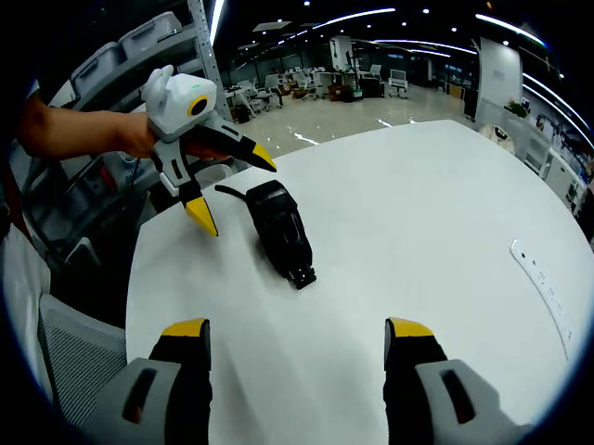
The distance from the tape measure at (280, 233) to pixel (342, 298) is 0.09m.
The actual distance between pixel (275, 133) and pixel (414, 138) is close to 2.73m.
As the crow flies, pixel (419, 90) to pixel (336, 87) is 3.26m.
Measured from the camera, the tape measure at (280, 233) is 0.18m away.
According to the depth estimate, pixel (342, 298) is 0.19m from the camera.
